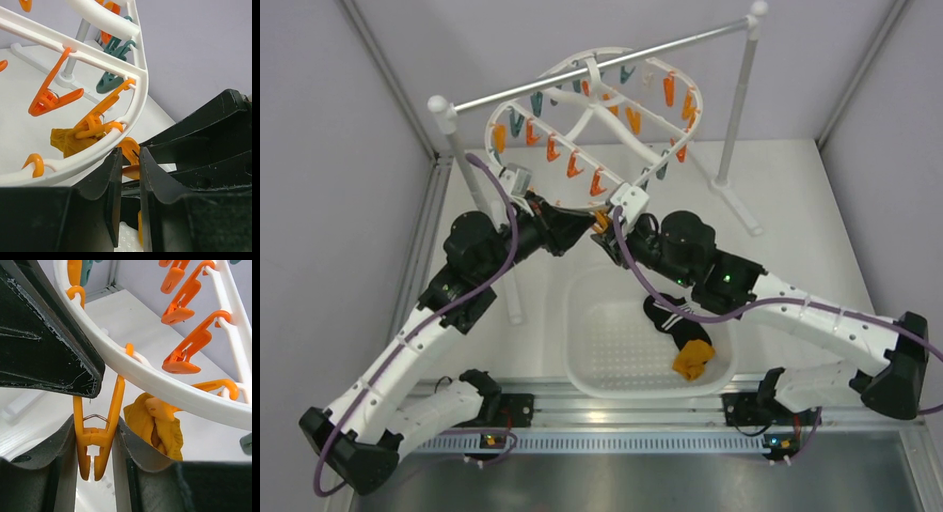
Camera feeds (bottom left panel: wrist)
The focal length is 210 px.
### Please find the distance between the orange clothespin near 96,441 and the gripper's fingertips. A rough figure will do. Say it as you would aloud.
four centimetres

